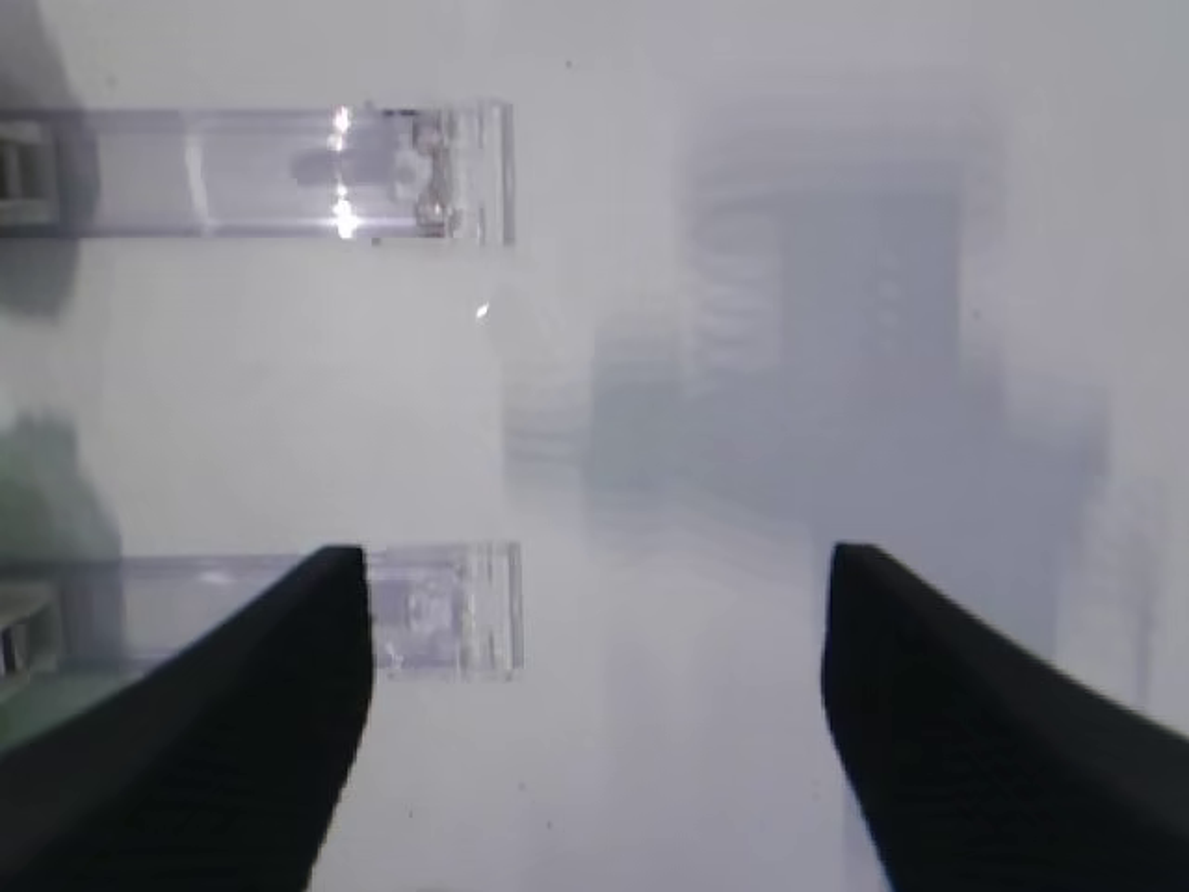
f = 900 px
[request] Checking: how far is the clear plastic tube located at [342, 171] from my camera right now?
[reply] roughly 24.4 centimetres
